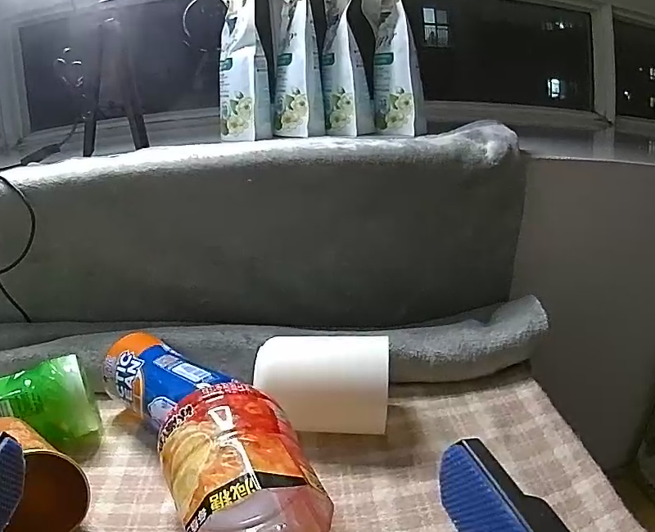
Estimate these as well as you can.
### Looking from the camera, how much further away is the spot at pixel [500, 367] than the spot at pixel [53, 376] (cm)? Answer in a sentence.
In this image, the spot at pixel [500, 367] is behind the spot at pixel [53, 376] by roughly 10 cm.

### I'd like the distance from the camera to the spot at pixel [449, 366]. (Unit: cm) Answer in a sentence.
The estimated depth of the spot at pixel [449, 366] from the camera is 43 cm.

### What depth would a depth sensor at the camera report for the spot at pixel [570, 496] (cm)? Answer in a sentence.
From the lens, the spot at pixel [570, 496] is about 30 cm away.

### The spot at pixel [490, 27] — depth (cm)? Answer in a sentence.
The camera sees the spot at pixel [490, 27] at a depth of 119 cm.

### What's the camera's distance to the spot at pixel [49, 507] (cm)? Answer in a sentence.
The distance from the camera to the spot at pixel [49, 507] is 27 cm.

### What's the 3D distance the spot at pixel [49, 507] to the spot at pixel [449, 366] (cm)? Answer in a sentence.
In the real scene, the spot at pixel [49, 507] and the spot at pixel [449, 366] are separated by 34 cm, point to point.

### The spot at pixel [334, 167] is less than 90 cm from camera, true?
yes

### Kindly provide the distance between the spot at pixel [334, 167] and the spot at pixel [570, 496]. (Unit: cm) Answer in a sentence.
The Euclidean distance from the spot at pixel [334, 167] to the spot at pixel [570, 496] measures 33 cm.

